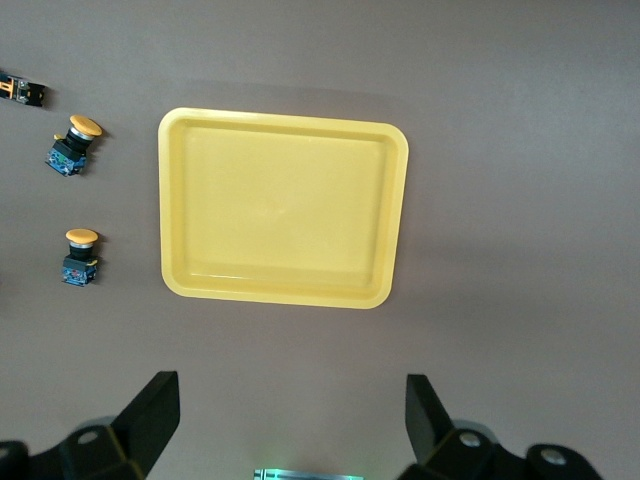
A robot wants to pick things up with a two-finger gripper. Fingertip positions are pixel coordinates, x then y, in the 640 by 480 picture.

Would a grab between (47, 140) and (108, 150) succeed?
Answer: Yes

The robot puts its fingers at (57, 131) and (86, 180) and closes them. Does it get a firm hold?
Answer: Yes

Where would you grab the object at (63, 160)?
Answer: [[59, 132], [96, 159]]

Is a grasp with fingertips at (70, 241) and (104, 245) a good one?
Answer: Yes

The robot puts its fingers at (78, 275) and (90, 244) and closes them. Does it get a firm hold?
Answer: No

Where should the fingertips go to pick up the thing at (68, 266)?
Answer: [[64, 252], [104, 261]]

